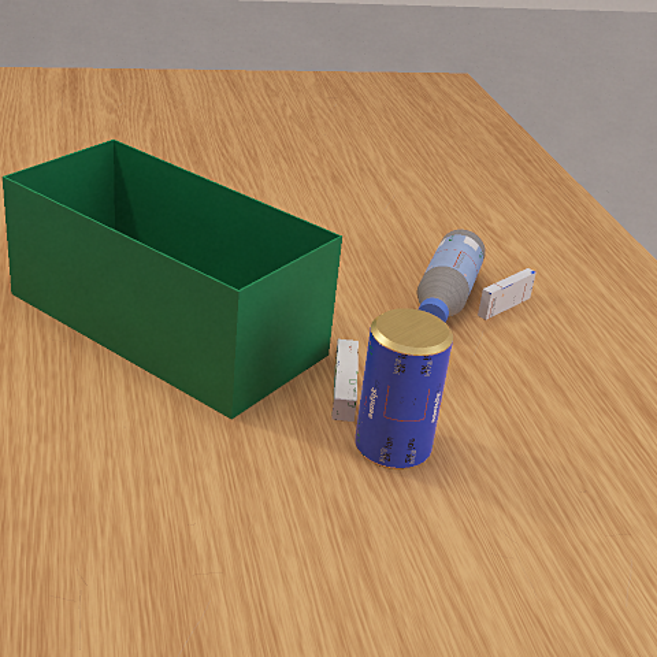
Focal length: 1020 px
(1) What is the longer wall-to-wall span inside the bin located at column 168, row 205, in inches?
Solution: 11.5 inches
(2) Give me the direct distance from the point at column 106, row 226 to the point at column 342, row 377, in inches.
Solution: 9.8 inches
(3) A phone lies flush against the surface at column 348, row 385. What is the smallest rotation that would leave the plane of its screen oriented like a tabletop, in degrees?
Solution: 0°
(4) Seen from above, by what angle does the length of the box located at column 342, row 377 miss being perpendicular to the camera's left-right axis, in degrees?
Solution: 1°
